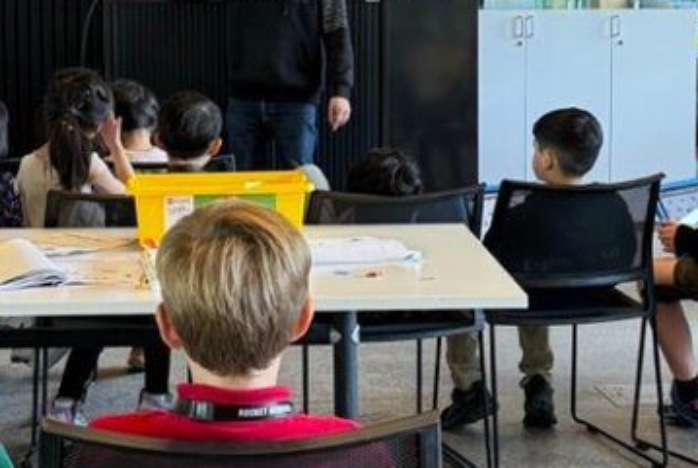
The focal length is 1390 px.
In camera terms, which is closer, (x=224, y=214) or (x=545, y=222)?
(x=224, y=214)

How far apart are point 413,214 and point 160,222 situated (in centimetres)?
73

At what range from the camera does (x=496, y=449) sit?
3862 millimetres

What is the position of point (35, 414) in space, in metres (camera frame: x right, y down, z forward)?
(-0.89, 0.51, 3.97)

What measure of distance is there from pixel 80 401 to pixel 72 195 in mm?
897

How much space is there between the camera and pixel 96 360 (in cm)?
425

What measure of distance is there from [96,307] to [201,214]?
0.83 m

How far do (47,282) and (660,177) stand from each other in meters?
1.85

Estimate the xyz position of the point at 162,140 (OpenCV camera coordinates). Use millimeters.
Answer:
(-550, -275, 4065)

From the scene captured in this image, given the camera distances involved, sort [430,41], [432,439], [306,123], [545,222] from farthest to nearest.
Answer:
[430,41], [306,123], [545,222], [432,439]

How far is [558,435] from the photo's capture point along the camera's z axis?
13.7ft

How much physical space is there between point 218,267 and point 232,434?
0.66 feet

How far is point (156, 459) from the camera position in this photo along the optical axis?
153 centimetres

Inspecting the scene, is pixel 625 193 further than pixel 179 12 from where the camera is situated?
No

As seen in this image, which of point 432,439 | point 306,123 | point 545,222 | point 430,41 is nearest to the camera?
point 432,439

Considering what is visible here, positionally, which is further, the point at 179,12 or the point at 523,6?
the point at 523,6

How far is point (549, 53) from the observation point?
749 centimetres

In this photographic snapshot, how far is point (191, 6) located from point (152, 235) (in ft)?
10.4

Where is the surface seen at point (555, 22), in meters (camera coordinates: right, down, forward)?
(1.12, -1.15, 7.48)

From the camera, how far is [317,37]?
5.25 meters

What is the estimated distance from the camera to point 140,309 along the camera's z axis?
2575 millimetres

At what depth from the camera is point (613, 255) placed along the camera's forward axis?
12.2ft

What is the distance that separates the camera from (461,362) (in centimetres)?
424
